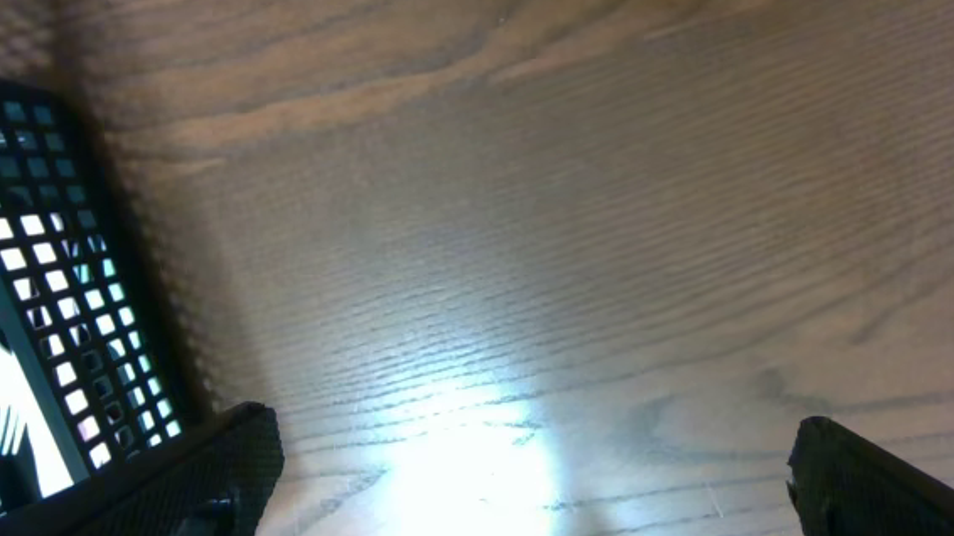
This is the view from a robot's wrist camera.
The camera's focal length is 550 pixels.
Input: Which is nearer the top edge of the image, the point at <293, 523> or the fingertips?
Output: the fingertips
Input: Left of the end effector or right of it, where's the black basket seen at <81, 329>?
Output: left
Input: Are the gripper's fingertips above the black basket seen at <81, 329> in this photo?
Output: no
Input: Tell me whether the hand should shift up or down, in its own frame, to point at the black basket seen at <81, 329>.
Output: down
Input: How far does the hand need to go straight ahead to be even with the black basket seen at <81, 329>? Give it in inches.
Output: ~4.8 inches
